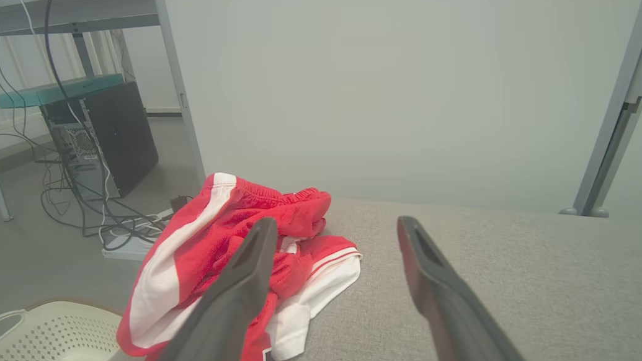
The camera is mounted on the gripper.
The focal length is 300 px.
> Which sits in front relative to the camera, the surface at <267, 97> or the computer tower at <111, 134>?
surface at <267, 97>
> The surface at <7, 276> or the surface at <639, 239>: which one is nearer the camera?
surface at <639, 239>
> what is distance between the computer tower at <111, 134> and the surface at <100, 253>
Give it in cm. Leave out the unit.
58.6
